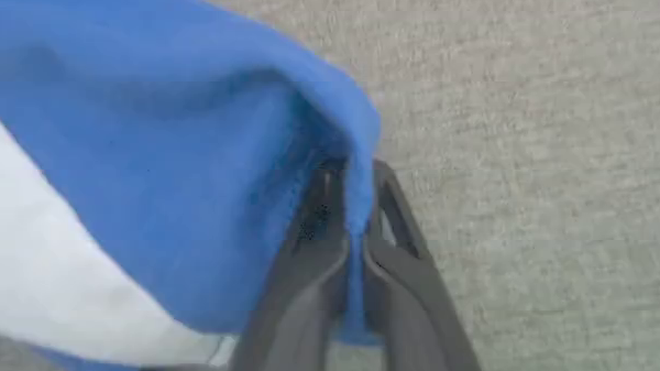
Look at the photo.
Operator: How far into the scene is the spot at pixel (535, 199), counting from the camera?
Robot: 12.0 centimeters
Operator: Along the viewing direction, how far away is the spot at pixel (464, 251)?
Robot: 12.1 centimeters
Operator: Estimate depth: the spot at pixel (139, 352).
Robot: 10.2 centimeters
